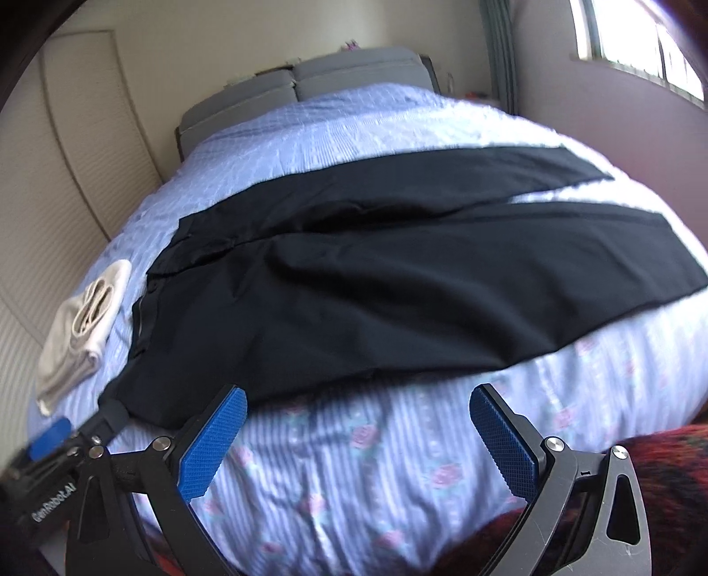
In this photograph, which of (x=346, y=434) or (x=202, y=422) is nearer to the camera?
(x=202, y=422)

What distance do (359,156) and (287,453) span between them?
518mm

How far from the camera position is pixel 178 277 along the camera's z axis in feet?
1.115

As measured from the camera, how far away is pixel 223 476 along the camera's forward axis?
18.9 centimetres

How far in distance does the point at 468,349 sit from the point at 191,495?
214 mm

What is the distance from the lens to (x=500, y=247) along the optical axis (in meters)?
0.283

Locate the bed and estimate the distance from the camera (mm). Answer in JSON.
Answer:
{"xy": [354, 465], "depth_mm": 185}

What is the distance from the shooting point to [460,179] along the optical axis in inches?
15.15

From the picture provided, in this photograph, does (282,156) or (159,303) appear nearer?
(159,303)

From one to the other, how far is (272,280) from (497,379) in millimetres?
251

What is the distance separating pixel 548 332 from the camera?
0.206 m

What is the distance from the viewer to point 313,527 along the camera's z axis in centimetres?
16.2

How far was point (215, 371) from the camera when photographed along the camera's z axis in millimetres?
228

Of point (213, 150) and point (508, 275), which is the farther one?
point (213, 150)

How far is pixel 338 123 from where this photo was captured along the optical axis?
800 millimetres

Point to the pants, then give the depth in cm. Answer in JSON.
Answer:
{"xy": [376, 283], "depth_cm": 27.2}

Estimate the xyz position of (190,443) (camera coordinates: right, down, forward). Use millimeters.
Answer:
(-52, 43, 65)

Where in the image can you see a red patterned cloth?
(664, 451)

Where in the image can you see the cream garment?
(79, 328)

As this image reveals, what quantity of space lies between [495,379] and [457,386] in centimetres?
3.3

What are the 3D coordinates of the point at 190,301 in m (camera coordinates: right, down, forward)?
(-0.212, -0.004, 0.297)
